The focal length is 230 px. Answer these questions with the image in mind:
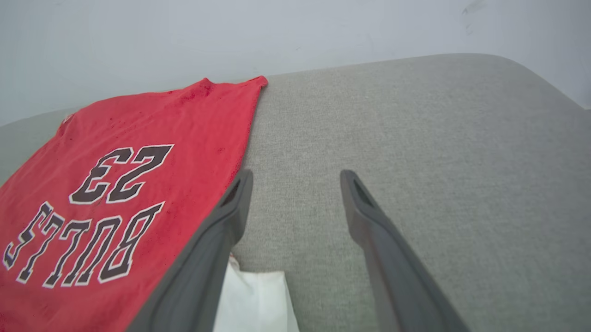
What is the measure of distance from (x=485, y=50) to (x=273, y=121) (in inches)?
21.85

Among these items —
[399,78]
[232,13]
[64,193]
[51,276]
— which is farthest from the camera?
[232,13]

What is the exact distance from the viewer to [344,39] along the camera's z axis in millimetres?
491

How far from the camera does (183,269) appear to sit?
0.062 meters

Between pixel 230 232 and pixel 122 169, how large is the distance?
246 mm

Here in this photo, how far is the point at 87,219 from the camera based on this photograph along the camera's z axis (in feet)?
0.698

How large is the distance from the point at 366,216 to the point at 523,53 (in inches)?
28.11

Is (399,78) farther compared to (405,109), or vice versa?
(399,78)

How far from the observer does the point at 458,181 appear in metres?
0.189

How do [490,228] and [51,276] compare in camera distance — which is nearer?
[490,228]

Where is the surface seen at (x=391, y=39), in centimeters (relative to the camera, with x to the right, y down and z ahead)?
(21.4, -27.3, 48.8)

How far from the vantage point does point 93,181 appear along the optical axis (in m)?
0.248

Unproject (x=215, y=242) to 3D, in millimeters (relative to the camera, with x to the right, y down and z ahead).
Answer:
(-25, 25, 71)

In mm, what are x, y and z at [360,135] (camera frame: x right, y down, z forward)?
(71, -30, 239)

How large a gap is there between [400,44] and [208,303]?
589 mm

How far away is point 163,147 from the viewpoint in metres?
0.270

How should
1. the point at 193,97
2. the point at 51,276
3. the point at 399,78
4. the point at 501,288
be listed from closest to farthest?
1. the point at 501,288
2. the point at 51,276
3. the point at 399,78
4. the point at 193,97

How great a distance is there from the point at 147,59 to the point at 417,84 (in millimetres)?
581

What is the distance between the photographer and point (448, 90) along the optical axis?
27.8 cm

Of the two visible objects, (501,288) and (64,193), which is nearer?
(501,288)

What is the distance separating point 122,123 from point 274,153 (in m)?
0.256

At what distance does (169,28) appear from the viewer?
0.479m

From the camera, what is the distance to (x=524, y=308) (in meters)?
0.126
